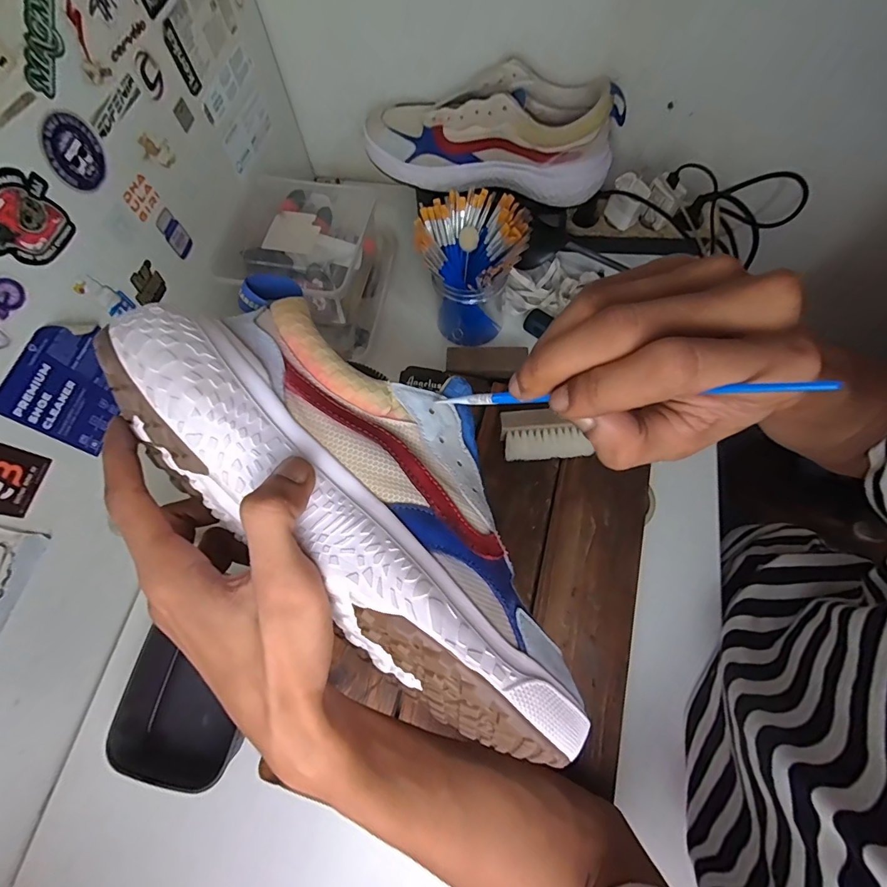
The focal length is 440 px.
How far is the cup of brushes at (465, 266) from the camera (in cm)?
50.9
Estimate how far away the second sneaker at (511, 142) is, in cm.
51.5
